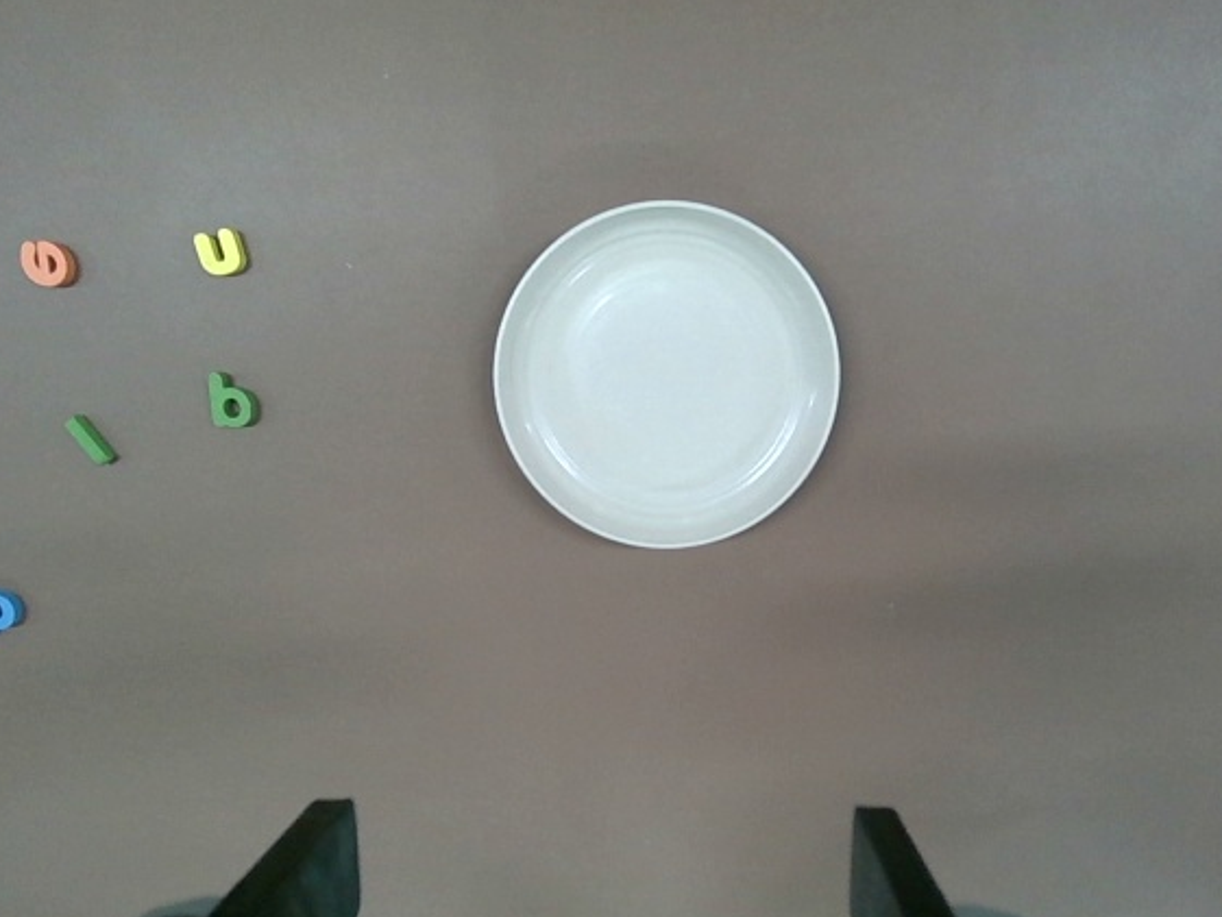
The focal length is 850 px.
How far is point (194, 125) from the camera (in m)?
0.471
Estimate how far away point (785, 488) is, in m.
0.508
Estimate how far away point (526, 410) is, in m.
0.501
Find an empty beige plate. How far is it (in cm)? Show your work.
Location: (667, 373)
Edge pixels: (493, 375), (841, 375)
Size in pixels = 841 − 493 = 348 px
Real size ≈ 20.1 cm
Depth = focal length × real size / size in pixels = 850 × 20.1 / 348 = 49.1 cm
